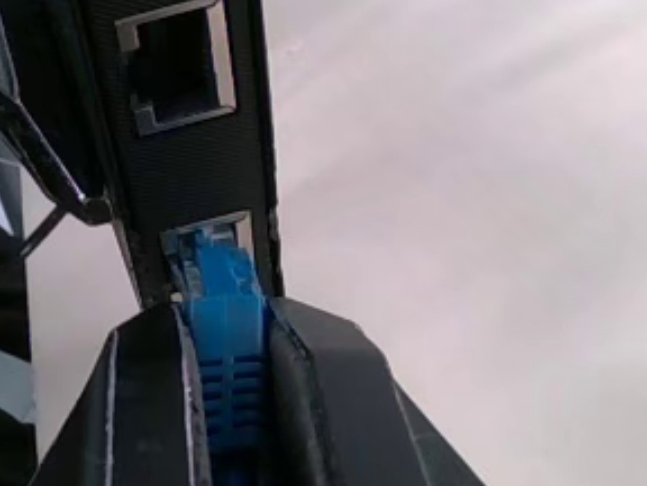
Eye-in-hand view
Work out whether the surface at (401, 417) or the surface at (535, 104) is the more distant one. The surface at (535, 104)
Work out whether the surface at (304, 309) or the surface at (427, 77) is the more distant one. The surface at (427, 77)
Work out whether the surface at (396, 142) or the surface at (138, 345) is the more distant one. The surface at (396, 142)
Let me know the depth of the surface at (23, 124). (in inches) 4.6 inches
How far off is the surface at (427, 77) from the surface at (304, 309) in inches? 10.4 inches
